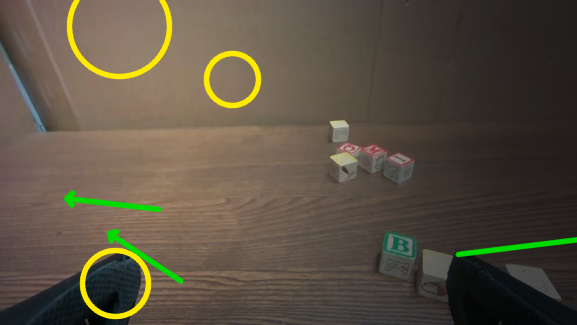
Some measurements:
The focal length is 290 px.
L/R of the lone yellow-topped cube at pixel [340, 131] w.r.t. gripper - right
